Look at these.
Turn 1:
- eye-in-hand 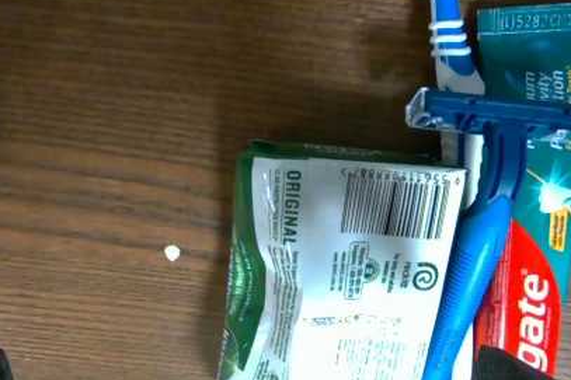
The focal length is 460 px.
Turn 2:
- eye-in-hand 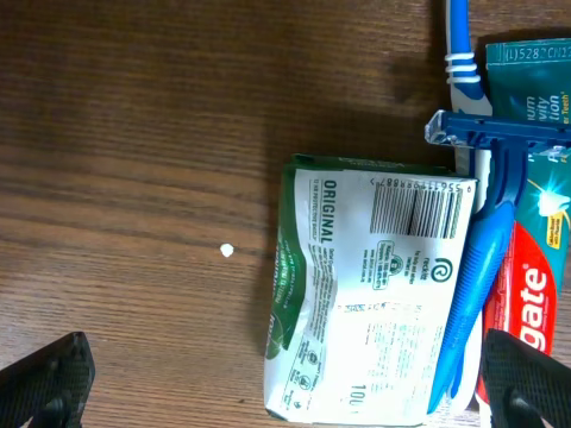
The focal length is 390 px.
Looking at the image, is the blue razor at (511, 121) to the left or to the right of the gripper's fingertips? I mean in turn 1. right
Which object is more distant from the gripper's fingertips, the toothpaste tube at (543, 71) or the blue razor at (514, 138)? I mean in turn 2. the toothpaste tube
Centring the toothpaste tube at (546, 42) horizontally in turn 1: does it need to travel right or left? left
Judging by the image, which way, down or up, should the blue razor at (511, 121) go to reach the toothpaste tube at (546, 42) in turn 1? up
